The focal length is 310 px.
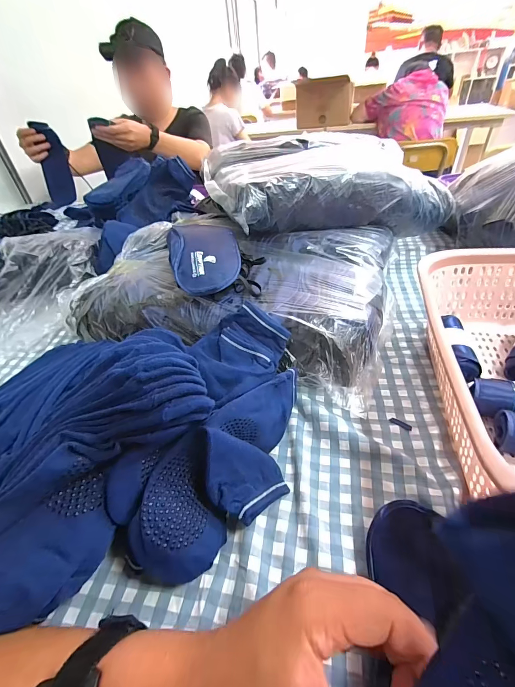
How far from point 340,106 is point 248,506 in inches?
104.93

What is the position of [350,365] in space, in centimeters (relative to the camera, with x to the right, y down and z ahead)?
(10.6, 2.5, 35.6)

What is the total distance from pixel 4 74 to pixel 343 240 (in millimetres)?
1531

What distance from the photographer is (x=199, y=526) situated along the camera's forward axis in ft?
0.833

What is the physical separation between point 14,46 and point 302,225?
5.318 feet

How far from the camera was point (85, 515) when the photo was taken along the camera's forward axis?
0.221 metres

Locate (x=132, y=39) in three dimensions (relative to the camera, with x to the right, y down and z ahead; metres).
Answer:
(-0.422, -1.025, 1.055)

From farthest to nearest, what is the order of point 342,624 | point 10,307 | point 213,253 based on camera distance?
1. point 10,307
2. point 213,253
3. point 342,624

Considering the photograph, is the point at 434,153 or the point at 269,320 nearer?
the point at 269,320

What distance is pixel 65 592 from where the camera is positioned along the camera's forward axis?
20.8 cm

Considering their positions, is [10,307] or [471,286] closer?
[471,286]

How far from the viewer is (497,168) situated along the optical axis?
578 millimetres

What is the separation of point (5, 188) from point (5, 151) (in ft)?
0.416

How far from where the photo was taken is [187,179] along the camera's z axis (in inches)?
28.50

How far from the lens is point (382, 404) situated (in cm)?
36.9

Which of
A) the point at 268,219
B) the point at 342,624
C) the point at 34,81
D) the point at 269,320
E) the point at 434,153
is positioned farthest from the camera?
the point at 434,153

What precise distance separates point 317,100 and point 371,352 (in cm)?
249.2

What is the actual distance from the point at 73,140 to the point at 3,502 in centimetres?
181.8

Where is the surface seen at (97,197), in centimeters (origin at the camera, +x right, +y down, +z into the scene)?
(-37.1, -33.9, 72.3)

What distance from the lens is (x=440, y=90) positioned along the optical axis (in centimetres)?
197.6

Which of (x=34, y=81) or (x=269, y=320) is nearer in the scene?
(x=269, y=320)

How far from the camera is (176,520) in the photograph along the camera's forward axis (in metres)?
0.245

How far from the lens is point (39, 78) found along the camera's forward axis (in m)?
1.367
